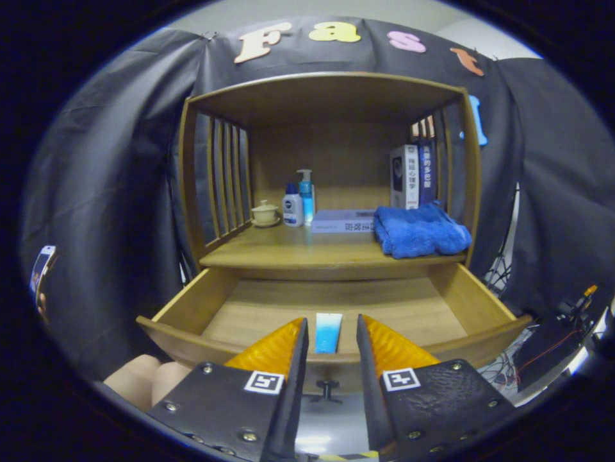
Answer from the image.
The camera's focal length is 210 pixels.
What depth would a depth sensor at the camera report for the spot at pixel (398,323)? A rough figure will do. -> The distance between the lens and the spot at pixel (398,323) is 32 cm.
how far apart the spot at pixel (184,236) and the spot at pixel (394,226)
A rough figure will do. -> From the spot at pixel (184,236) to the spot at pixel (394,226) it is 74 cm.
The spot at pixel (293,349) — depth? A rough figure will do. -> The camera is separated from the spot at pixel (293,349) by 9 cm.
